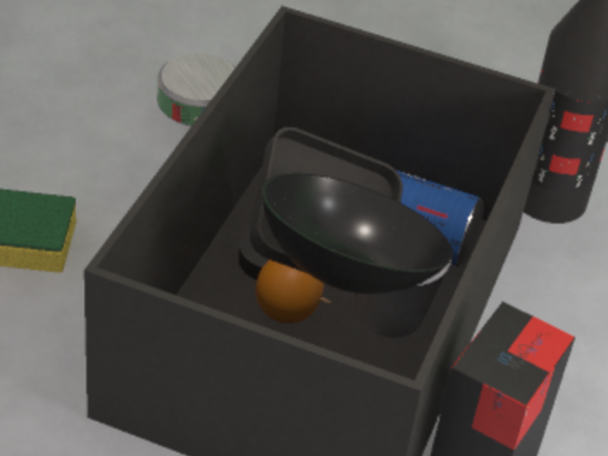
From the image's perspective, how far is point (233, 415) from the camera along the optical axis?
1.085 meters

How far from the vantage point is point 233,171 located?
1.308 meters

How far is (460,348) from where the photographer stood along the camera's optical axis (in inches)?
46.52

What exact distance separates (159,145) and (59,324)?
254mm

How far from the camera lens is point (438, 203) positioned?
1.284m

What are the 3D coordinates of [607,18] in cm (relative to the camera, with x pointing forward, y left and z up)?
(123.6, -26.2, 18.2)

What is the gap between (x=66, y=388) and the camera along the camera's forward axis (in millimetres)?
1180

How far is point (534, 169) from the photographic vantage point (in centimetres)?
134.8

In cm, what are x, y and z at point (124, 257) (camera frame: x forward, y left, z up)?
(109.9, 13.7, -2.2)

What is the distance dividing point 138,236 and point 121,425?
157 millimetres

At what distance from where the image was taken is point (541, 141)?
1.294 m

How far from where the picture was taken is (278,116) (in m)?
1.385

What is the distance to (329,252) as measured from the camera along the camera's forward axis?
105.3 centimetres

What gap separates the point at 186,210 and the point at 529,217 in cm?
36.0

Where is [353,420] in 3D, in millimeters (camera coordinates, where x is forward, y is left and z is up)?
(1036, -36, -139)
